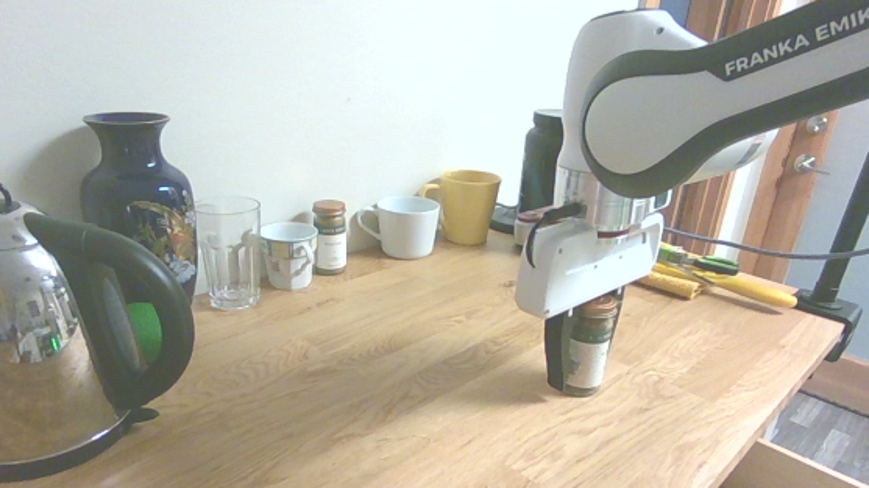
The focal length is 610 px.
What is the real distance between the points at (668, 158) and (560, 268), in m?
0.160
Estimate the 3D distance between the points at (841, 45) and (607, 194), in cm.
22.0
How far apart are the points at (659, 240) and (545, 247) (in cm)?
18.3
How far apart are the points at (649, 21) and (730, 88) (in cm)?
15.3
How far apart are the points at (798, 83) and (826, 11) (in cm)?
3.7
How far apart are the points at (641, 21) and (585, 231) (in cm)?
17.5
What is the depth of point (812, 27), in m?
0.334
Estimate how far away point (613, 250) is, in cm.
59.6
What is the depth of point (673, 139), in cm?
39.2
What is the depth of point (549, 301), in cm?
54.3
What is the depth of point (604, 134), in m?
0.418
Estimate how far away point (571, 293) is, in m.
0.563
